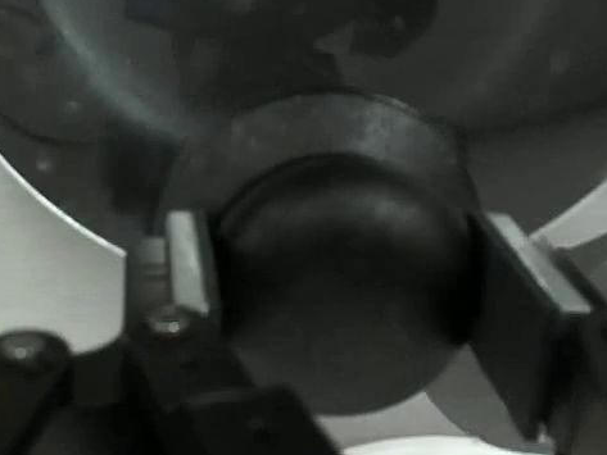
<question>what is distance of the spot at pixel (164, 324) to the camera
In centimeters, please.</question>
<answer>Estimated at 12.4 centimeters.</answer>
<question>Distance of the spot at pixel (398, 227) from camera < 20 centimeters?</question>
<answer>Yes.</answer>
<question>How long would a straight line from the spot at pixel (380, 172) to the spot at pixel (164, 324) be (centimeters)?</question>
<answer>I get 5.2 centimeters.</answer>
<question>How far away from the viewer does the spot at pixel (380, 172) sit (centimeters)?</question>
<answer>The spot at pixel (380, 172) sits about 15.9 centimeters away.</answer>
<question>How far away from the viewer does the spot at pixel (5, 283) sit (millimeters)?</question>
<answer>The spot at pixel (5, 283) sits about 418 millimeters away.</answer>
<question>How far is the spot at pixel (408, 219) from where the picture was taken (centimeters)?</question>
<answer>15.6 centimeters from the camera.</answer>
